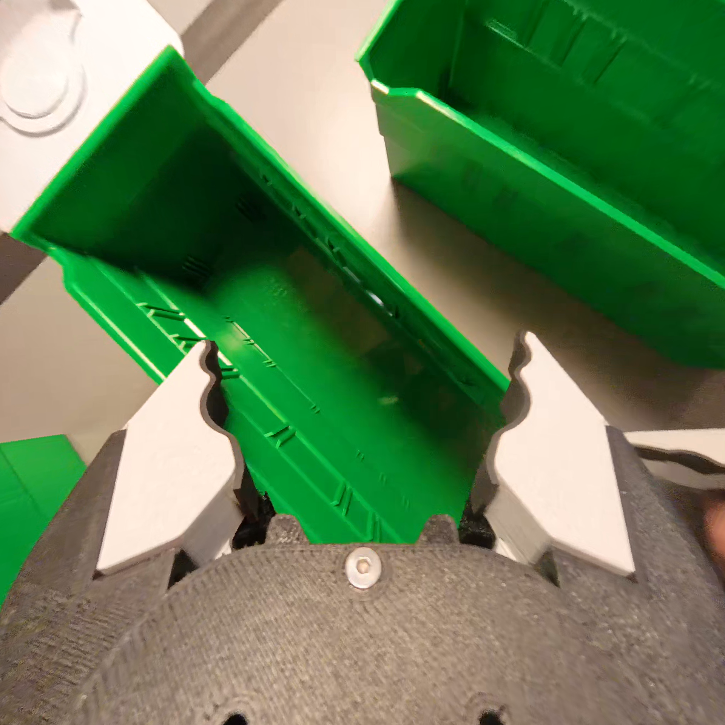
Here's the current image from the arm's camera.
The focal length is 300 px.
Between the spot at pixel (365, 54) and the grey table at (337, 78), the one more in the foreground is the spot at pixel (365, 54).
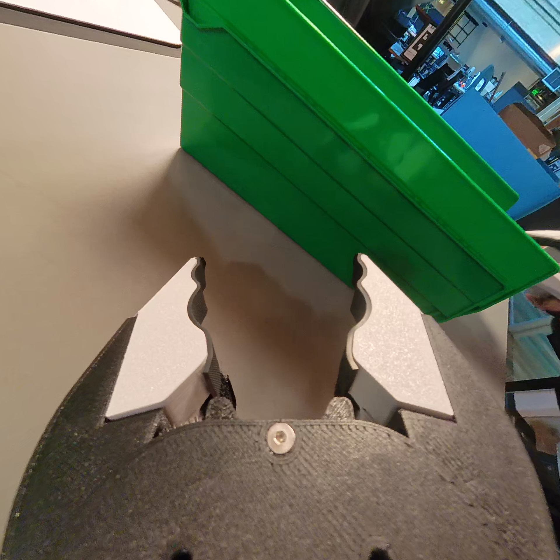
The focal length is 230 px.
Between the spot at pixel (322, 214) and the spot at pixel (491, 236), the one more in the foreground is the spot at pixel (491, 236).
